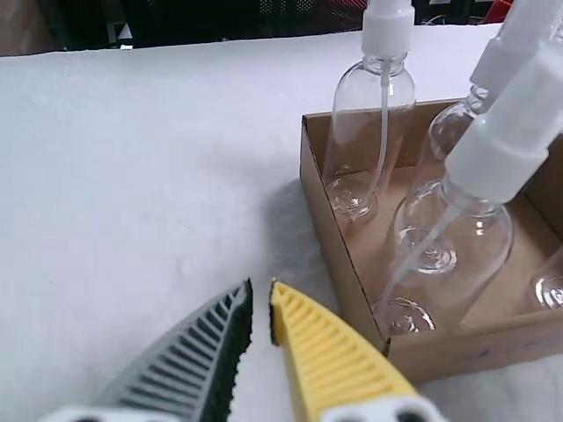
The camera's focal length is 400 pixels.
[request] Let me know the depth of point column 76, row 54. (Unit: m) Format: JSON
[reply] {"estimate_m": 0.428}
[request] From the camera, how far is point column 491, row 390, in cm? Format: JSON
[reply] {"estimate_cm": 20.8}
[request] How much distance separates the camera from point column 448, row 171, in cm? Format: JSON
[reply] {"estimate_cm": 13.8}
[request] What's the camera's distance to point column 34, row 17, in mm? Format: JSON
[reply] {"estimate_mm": 1340}
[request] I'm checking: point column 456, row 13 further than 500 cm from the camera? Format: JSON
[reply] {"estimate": false}
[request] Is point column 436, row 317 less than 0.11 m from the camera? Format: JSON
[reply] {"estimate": false}
